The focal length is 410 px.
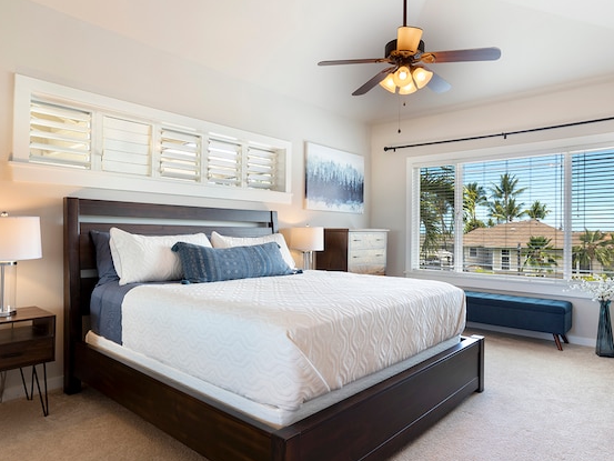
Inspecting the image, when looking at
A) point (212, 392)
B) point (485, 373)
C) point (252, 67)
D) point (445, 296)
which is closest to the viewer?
point (212, 392)

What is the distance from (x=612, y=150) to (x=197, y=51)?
13.8ft

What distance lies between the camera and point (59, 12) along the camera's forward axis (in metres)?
3.02

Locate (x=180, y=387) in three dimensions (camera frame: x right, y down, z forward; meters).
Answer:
(-0.62, 0.77, 2.02)

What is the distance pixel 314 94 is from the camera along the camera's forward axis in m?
4.86

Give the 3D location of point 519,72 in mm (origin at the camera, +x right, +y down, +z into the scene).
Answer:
(2214, -1644, 4264)

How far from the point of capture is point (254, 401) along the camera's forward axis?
168cm

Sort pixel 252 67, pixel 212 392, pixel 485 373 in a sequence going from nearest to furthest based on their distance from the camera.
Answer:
1. pixel 212 392
2. pixel 485 373
3. pixel 252 67

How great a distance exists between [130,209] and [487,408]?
299 centimetres

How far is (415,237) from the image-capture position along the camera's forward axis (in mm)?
5611

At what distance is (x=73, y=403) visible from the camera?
2745 mm

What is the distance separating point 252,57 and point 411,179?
106 inches

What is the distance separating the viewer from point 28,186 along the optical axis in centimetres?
291

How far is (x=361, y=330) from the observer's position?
195 centimetres

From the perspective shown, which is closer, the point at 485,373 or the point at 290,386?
the point at 290,386

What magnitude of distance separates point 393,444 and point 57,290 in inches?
101

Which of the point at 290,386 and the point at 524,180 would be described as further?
the point at 524,180

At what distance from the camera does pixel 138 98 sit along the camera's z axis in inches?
136

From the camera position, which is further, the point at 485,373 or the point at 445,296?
the point at 485,373

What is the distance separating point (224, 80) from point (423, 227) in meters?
3.16

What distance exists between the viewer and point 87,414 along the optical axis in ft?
8.47

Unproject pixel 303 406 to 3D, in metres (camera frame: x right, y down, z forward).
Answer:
(-0.01, 0.71, 1.66)

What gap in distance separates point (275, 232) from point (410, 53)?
2290 millimetres
